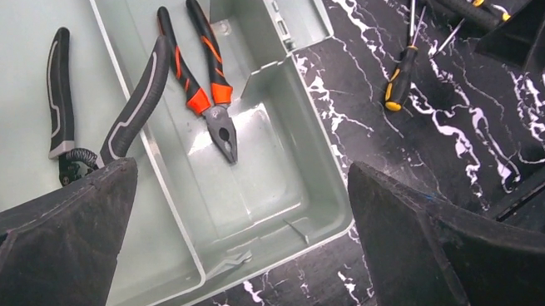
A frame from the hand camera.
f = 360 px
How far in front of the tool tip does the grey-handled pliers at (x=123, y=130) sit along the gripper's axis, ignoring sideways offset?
~6.9 centimetres
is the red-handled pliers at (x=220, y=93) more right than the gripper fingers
no
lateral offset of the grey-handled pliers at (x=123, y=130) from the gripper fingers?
8.0 centimetres to the left
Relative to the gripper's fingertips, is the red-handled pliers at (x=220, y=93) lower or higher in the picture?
higher
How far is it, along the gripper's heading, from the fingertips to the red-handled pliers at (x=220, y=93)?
~20.4 centimetres
